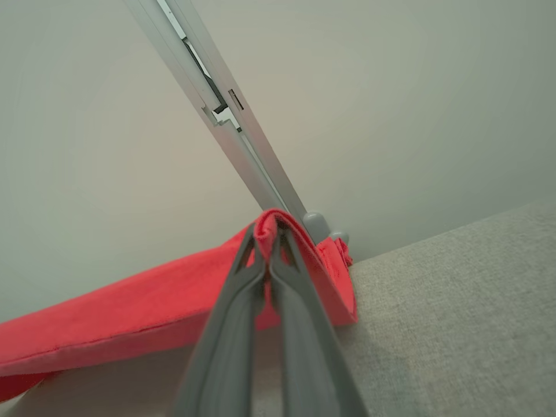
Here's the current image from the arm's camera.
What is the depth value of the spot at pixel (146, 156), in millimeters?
493 millimeters.
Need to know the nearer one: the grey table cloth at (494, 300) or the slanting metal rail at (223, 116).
Pretty sure it's the grey table cloth.
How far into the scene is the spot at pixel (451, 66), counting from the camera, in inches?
Around 16.5 inches.
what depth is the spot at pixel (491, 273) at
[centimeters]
That's 18.4 centimeters.
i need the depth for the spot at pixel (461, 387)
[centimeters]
Approximately 14.0 centimeters.
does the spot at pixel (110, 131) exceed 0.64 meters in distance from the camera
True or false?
False
